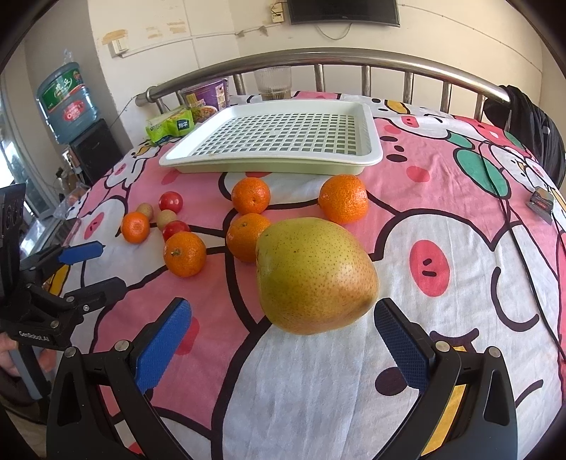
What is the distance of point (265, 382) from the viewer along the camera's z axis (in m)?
0.12

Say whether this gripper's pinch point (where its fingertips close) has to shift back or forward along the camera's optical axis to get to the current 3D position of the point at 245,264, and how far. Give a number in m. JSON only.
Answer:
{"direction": "forward", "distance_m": 0.056}

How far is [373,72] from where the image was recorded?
18.47 inches

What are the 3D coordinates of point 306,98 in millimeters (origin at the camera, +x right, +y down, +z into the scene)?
(71, -382, 512)

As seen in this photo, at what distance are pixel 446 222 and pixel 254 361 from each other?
22.3cm

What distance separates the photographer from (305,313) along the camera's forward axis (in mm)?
97

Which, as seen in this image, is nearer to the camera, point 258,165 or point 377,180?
point 377,180

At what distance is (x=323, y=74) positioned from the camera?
523 millimetres

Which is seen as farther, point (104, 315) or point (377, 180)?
point (377, 180)

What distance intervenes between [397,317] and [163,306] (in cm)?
17.8

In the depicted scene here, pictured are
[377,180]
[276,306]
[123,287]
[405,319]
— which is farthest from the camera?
[377,180]

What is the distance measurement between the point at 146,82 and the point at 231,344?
1.20 m

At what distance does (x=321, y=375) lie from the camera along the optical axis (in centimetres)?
11.9

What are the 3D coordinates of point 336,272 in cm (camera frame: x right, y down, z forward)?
(2.5, 1.6, 9.5)

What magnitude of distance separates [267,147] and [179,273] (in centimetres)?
21.6

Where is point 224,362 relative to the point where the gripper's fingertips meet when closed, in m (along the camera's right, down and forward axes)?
(-0.041, 0.052, 0.002)

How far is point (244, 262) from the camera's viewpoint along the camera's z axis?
18.8 centimetres

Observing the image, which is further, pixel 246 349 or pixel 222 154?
pixel 222 154

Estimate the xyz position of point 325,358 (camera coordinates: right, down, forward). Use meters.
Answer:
(0.030, 0.081, 0.126)

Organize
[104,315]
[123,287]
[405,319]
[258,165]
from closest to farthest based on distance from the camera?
[405,319] → [123,287] → [104,315] → [258,165]

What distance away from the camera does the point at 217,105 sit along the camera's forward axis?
439 millimetres

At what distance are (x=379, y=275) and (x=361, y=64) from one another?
62.4 cm

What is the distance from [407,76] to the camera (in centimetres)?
42.8

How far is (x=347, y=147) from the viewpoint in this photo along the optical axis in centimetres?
27.4

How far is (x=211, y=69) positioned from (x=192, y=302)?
0.78 m

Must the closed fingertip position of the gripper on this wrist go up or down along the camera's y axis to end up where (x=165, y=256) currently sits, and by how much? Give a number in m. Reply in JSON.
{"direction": "up", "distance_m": 0.019}

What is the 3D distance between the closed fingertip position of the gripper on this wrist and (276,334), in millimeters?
35
